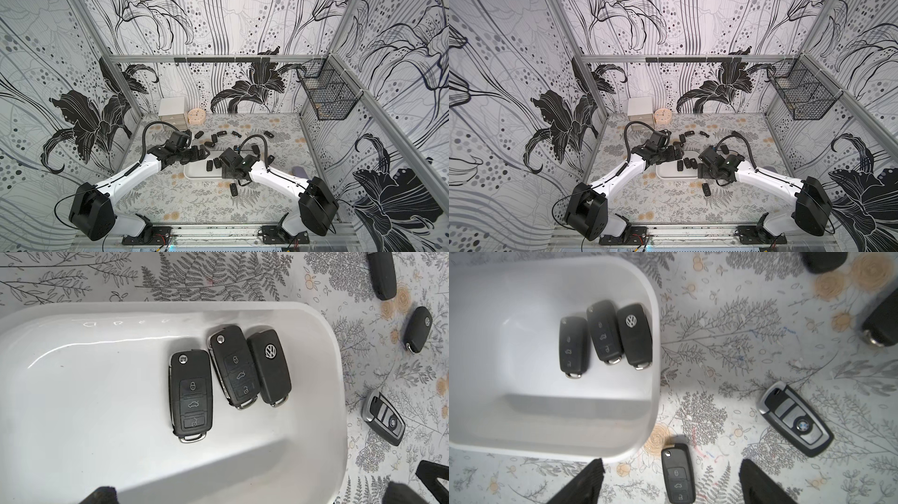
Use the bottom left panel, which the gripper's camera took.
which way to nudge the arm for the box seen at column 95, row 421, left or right For the box seen at column 95, row 421, it's left.
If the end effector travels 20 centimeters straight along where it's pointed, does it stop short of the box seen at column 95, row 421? no
